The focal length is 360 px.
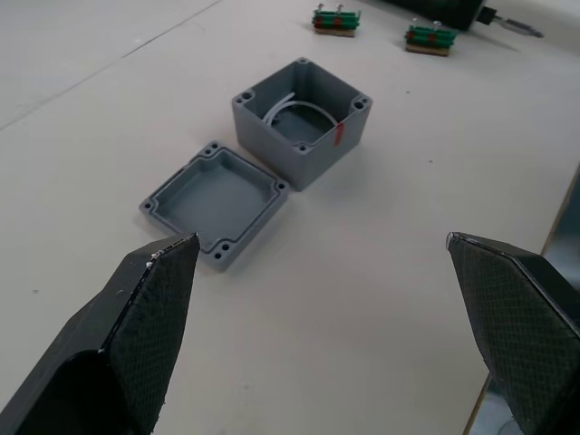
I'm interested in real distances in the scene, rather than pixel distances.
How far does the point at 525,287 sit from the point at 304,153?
177 millimetres

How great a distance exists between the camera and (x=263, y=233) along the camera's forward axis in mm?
253

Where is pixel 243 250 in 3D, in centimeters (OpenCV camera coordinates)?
(-3.2, 2.4, 24.5)

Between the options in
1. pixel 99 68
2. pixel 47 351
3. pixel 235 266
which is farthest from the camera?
pixel 99 68

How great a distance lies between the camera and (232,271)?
237mm

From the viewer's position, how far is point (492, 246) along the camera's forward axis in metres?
0.08

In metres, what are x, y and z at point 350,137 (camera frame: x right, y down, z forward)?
(0.046, -0.060, 0.272)

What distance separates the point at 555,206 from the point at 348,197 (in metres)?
0.16

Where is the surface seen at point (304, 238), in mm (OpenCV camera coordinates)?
(11, 16, 251)

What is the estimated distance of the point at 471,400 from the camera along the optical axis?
0.20 m

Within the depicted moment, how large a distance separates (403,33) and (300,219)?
10.00 inches

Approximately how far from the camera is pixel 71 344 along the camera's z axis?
0.06 metres

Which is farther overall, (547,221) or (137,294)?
(547,221)

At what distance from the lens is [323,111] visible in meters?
0.30

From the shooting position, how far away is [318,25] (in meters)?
0.37

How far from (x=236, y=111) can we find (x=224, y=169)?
44mm

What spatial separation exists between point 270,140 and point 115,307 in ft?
0.66

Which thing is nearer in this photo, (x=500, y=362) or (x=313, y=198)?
(x=500, y=362)

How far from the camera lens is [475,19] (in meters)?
0.36

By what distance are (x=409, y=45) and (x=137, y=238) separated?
316 millimetres

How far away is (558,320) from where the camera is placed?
0.06 metres

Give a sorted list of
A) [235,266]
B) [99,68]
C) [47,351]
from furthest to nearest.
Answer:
[99,68]
[235,266]
[47,351]

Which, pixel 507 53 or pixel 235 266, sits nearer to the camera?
pixel 235 266
